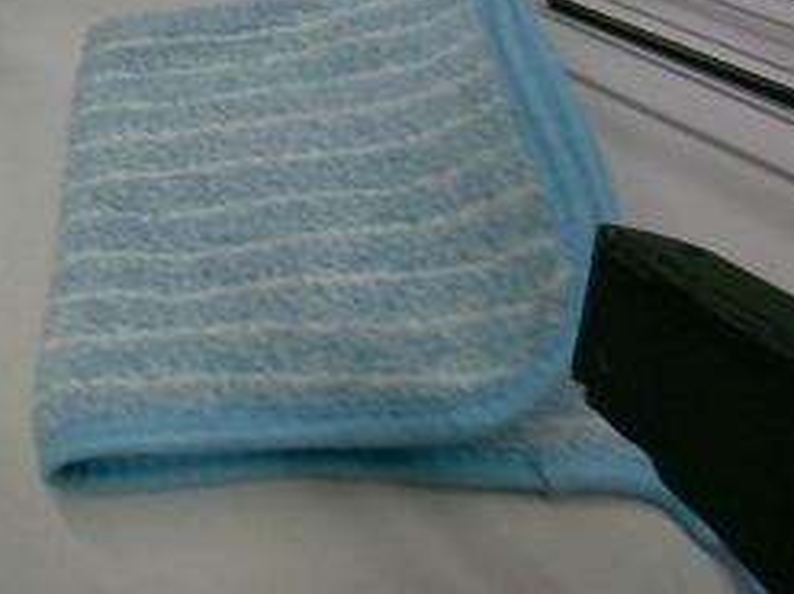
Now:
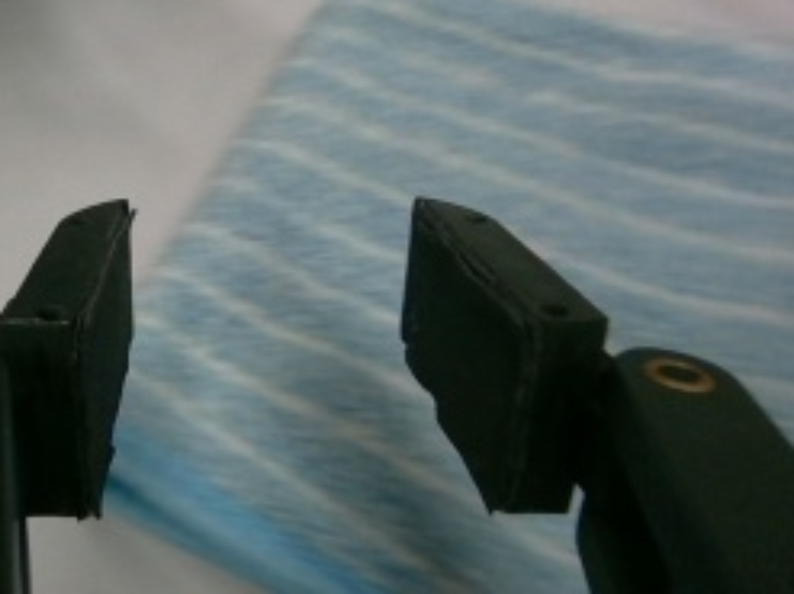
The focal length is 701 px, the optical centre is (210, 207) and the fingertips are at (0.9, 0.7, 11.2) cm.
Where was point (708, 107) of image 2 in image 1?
[366, 23]
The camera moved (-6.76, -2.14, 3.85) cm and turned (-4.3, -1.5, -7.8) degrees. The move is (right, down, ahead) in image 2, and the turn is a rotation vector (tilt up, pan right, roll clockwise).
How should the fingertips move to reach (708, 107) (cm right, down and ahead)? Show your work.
Match in image 1: (366, 23)
Lens distortion: small
Without the rotation = (366, 23) rotated by (4.3, 1.5, 7.8) degrees = (417, -11)
Parallax in x = 417 - 708 = -291 px
Pixels from centre = 417 - 210 = 207 px
Depth = (focal length × move right - pixels from centre × move ahead) / parallax = (701 × (-6.76) - 207 × 3.85) / (-291) = (-4738.76 - 796.95) / (-291) = -5535.71 / (-291) = 19.0 cm
Right of the camera = (x - centre x) × depth / focal length = (708 - 210) × 19.0 / 701 = 13.5 cm
Down from the camera = (y - centre y) × depth / focal length = (107 - 207) × 19.0 / 701 = -2.7 cm
Offset = (right, down, depth) - fingertips = (13.5, -2.7, 19.0) - (0.9, 0.7, 11.2) = (12.6, -3.4, 7.8) cm
If I closed now, would that point be between the fingertips? no
